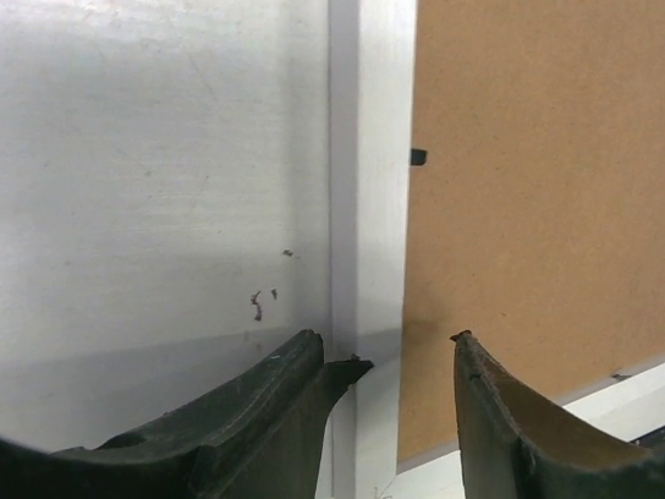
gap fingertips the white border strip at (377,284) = 0.017 meters.
